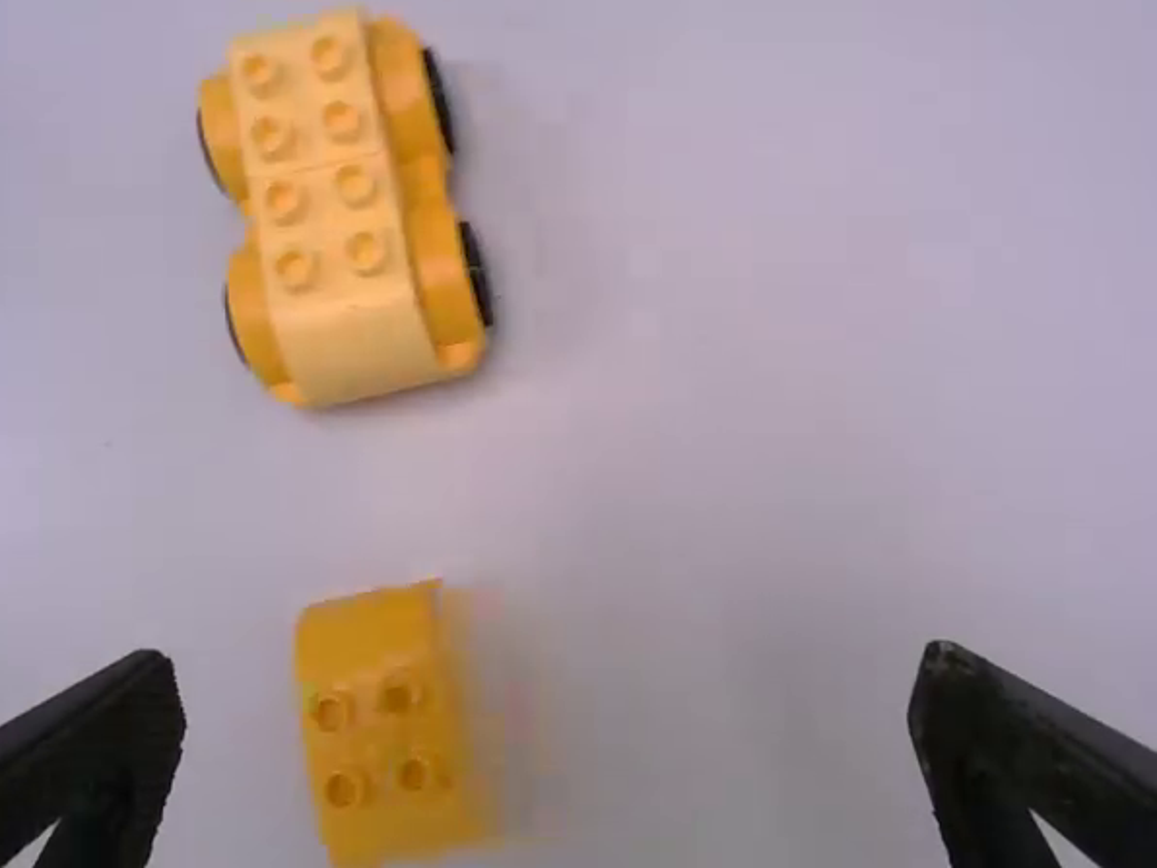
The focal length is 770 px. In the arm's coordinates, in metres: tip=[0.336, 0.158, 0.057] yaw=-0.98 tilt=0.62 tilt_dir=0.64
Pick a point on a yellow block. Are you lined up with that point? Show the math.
Yellow block: at (395, 791)
Where the gripper would land if lowered straight down: (560, 617)
Error right in the image ≈ -0.035 m
Error up in the image ≈ -0.034 m
Image right, in the arm's axes = (cos(yaw), sin(yaw)) = (cos(-0.98), sin(-0.98)) = (0.557, -0.830)
Image up, in the arm's axes = (-sin(yaw), cos(yaw)) = (0.830, 0.557)
Move = error right · image right + error up · image up = -0.035 · (0.557, -0.830) + (-0.034) · (0.830, 0.557) = (-0.048, 0.010) m
New position = tip + move = (0.336, 0.158) + (-0.048, 0.010) = (0.288, 0.168) m
Length of the move = √((-0.048)² + 0.010²) = 0.049 m
Lined up (within 0.02 m)? 0.049 ≥ 0.02, so no
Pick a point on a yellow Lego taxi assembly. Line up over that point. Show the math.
Yellow Lego taxi assembly: at (356, 286)
Where the gripper would land if lowered straight down: (560, 617)
Error right in the image ≈ -0.042 m
Error up in the image ≈ 0.073 m
Image right, in the arm's axes = (cos(yaw), sin(yaw)) = (cos(-0.98), sin(-0.98)) = (0.557, -0.830)
Image up, in the arm's axes = (-sin(yaw), cos(yaw)) = (0.830, 0.557)
Move = error right · image right + error up · image up = -0.042 · (0.557, -0.830) + 0.073 · (0.830, 0.557) = (0.037, 0.076) m
New position = tip + move = (0.336, 0.158) + (0.037, 0.076) = (0.373, 0.234) m
Length of the move = √(0.037² + 0.076²) = 0.085 m
Lined up already (within 0.02 m)? 0.085 ≥ 0.02, so no
